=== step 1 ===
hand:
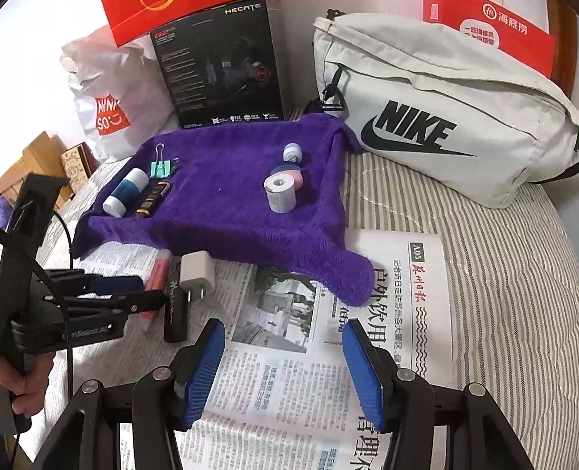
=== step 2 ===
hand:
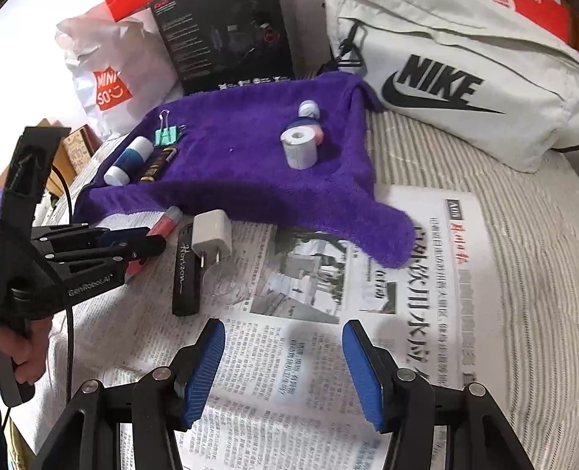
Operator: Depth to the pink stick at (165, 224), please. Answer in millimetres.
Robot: Maybe 216 mm.
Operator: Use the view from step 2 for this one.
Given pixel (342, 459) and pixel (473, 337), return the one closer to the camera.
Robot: The closer one is pixel (342, 459).
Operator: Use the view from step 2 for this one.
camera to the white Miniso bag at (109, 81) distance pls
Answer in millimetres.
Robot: Roughly 297 mm from the viewpoint.
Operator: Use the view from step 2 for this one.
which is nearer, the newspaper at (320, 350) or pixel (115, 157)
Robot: Closer: the newspaper at (320, 350)
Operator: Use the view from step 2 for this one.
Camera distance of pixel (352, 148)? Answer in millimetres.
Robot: It's 193 mm away.
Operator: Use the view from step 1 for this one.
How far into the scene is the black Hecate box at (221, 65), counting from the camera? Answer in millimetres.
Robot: I'd say 345 mm.
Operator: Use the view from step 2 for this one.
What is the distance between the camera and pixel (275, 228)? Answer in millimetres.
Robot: Pixel (275, 228) sits about 204 mm away.
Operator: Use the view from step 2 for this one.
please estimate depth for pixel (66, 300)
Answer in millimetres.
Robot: 101 mm or so.
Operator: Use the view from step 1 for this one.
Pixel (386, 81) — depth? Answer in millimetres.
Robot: It's 247 mm away.
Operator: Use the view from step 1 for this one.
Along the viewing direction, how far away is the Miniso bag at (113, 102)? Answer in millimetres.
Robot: The depth is 326 mm.
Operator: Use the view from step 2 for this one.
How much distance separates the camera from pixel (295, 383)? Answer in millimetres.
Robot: 130 mm or so.
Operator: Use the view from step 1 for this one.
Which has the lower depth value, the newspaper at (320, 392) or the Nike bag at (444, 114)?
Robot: the newspaper
